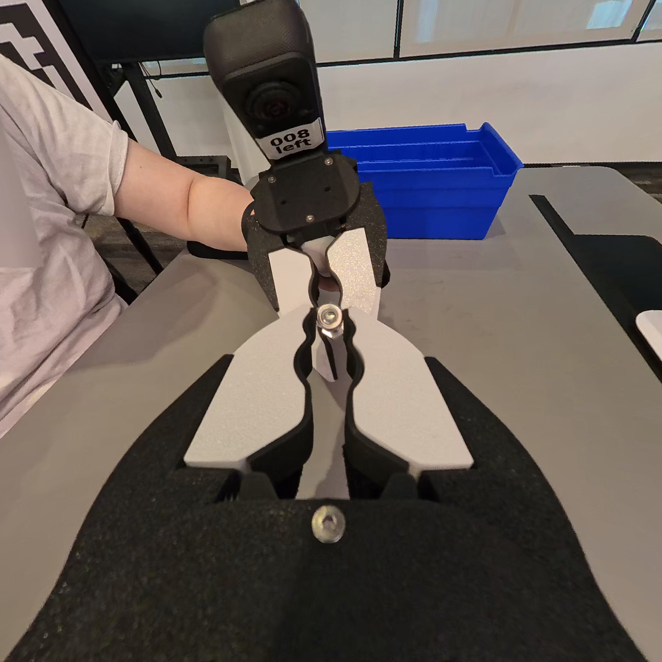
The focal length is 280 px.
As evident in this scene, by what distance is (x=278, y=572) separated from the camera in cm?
4.3

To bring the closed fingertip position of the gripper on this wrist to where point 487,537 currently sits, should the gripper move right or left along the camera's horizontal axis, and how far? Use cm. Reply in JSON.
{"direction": "right", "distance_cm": 2.8}

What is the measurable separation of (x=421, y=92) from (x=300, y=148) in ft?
8.97

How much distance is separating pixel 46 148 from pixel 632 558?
0.61 m

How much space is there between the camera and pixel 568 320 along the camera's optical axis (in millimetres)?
296

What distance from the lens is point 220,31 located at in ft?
0.36

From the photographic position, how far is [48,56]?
52.0 cm

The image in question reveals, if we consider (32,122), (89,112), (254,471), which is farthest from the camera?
(89,112)

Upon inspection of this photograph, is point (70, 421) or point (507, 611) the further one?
point (70, 421)

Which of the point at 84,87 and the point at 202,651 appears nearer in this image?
the point at 202,651

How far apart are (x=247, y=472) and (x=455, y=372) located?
24.5cm

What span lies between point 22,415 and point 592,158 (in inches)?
138.66

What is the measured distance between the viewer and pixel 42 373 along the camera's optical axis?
0.985ft

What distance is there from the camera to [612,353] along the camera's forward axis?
26.5cm

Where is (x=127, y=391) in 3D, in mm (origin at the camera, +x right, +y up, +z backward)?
(-204, -60, -278)

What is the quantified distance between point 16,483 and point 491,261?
1.777 feet

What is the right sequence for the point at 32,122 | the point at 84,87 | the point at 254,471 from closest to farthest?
the point at 254,471 < the point at 32,122 < the point at 84,87

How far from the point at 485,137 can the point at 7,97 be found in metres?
0.60

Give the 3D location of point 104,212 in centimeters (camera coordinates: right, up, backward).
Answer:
(-30.0, 15.7, -36.7)

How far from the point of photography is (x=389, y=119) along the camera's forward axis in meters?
2.31

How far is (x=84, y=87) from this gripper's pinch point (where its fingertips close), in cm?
82.0

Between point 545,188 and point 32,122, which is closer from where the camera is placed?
point 32,122

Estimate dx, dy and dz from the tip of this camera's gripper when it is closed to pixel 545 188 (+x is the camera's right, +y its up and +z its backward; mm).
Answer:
(393, 251, -366)

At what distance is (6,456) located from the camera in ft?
0.79

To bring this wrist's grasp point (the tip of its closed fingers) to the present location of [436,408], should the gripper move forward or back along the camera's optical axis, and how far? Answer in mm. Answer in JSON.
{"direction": "back", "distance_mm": 67}

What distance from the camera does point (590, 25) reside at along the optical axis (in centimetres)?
184.5

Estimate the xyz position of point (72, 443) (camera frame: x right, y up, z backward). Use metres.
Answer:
(-0.227, -0.099, -0.244)
